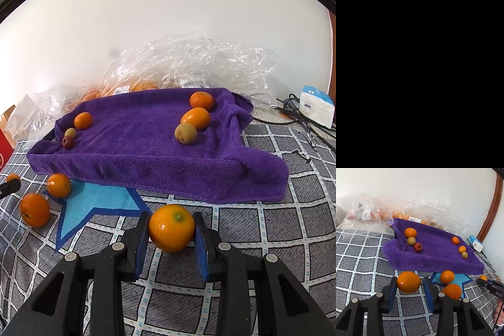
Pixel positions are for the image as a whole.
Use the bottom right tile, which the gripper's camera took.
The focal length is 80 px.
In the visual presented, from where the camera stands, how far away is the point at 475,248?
0.500m

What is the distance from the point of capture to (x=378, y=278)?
0.412 ft

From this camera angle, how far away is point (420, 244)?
21.7 centimetres

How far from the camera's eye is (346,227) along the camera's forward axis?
172 millimetres

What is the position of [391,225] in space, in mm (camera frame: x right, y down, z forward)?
(-80, -78, 222)

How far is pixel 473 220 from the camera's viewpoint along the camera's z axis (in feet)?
1.792

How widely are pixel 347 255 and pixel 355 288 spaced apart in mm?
83

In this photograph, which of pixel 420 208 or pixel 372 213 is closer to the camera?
pixel 372 213

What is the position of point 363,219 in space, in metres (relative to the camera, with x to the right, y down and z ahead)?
(-0.181, -0.112, 0.215)

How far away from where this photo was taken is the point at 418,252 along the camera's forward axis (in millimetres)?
220

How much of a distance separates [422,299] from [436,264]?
79 millimetres

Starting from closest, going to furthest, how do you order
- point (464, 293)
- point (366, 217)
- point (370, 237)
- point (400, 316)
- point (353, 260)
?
point (400, 316) < point (353, 260) < point (464, 293) < point (370, 237) < point (366, 217)

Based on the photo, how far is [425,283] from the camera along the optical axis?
0.333ft

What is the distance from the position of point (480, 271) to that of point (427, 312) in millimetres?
269

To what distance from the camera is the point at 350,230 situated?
17.9 cm

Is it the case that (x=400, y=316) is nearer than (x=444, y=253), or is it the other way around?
(x=400, y=316)

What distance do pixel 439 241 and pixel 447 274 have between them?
18.4 cm
